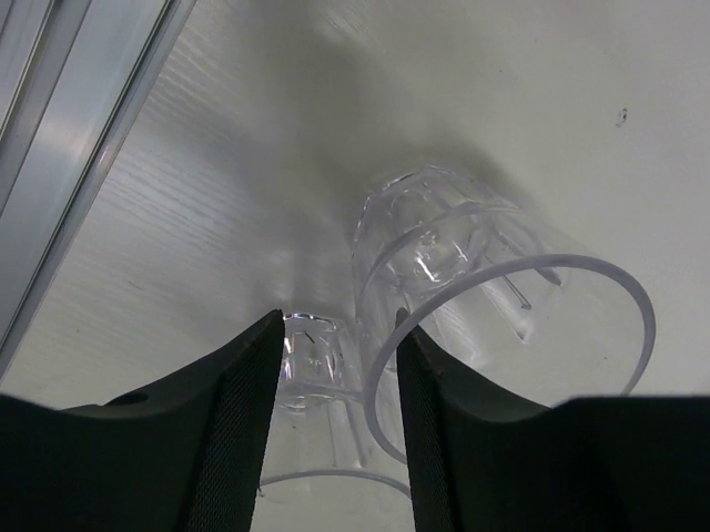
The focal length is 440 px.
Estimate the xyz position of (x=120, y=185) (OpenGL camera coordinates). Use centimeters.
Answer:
(-9.1, 3.3, -16.8)

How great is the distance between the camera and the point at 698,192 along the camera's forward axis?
0.207m

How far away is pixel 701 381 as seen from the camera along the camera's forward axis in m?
0.288

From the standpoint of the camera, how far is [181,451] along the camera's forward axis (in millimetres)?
65

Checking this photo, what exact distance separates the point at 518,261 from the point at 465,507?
14.9 cm

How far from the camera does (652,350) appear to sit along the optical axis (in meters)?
0.263

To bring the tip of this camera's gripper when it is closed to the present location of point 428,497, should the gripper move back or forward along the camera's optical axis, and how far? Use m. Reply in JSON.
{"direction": "back", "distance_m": 0.065}

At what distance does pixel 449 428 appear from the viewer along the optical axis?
0.066 meters

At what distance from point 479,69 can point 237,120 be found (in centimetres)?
9.4

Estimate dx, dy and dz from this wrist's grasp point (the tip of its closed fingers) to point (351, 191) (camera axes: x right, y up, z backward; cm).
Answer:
(0.4, 5.0, -3.3)

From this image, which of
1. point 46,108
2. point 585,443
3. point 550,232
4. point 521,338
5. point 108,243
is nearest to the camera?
point 585,443

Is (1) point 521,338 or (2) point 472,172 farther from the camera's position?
(1) point 521,338

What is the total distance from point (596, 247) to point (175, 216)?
0.648 feet

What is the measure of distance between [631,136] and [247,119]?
0.163m

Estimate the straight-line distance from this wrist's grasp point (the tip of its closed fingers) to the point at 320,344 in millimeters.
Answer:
75

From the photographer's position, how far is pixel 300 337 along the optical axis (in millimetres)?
217

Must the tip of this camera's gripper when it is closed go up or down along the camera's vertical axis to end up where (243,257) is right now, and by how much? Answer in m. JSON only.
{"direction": "up", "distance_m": 0.022}

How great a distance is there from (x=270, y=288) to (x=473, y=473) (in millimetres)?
154

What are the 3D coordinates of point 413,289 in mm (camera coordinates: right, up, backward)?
(26, -9, -198)

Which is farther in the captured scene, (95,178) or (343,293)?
(343,293)

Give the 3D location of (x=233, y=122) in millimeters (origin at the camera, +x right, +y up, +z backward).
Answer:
(-45, 55, -162)

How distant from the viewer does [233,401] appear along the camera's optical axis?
0.299 feet

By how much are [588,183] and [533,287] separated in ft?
0.181

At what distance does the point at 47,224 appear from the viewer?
0.175 meters

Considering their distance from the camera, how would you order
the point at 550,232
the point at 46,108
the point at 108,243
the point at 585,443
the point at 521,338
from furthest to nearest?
the point at 521,338
the point at 550,232
the point at 108,243
the point at 46,108
the point at 585,443

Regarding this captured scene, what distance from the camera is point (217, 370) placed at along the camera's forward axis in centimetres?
9.2
